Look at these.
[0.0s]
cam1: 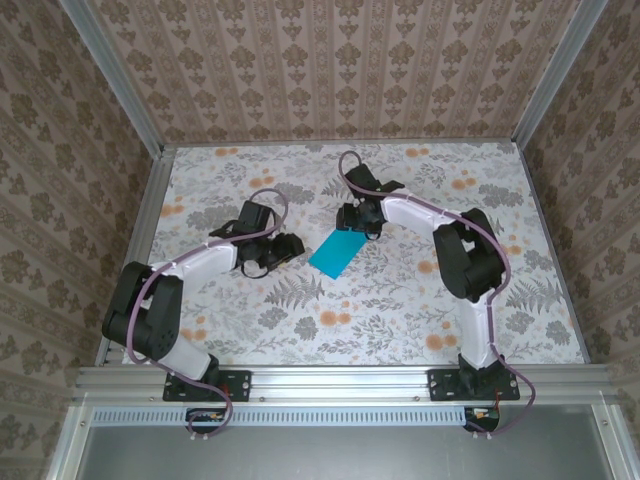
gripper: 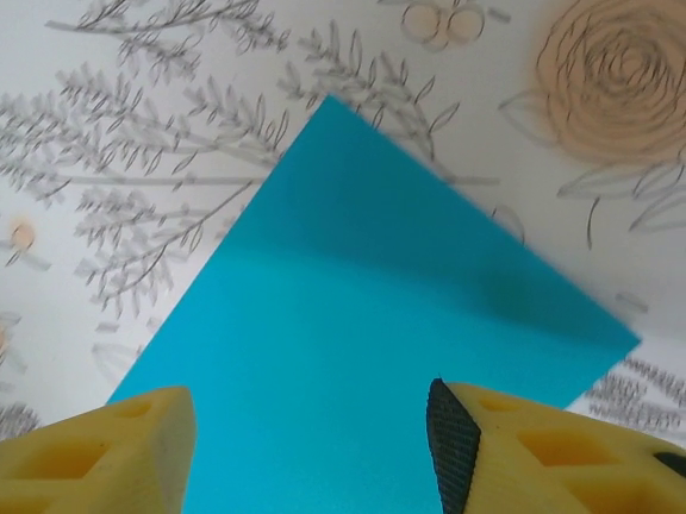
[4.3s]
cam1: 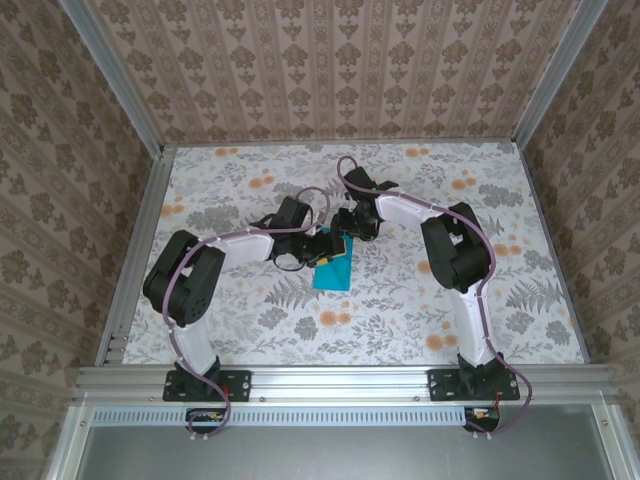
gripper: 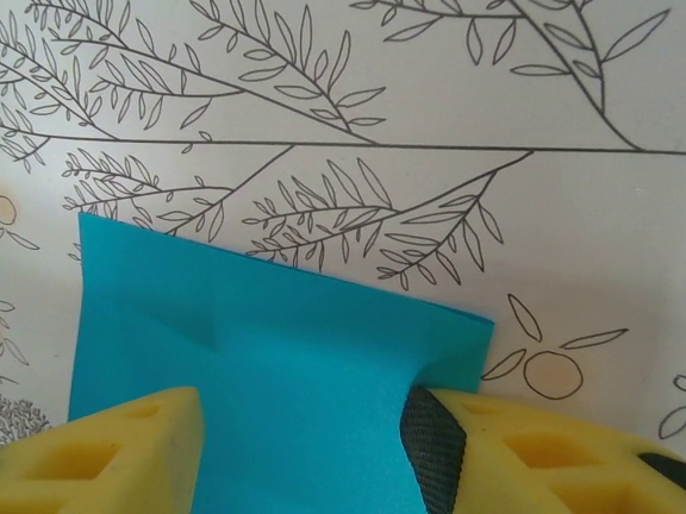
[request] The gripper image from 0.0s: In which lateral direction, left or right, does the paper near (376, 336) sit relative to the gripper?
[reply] Right
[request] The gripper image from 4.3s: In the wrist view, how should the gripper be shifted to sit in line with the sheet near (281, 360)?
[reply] Left: 0.7 centimetres; up: 0.3 centimetres
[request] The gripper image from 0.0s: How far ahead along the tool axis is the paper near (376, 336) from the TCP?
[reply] 3.2 centimetres
